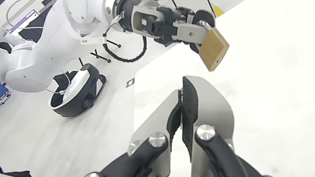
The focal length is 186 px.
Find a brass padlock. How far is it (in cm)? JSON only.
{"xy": [214, 49], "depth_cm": 22.4}
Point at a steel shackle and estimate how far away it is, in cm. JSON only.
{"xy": [203, 23], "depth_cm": 23.9}
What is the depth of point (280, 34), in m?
0.41
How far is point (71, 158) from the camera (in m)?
1.78
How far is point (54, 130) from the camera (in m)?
2.36
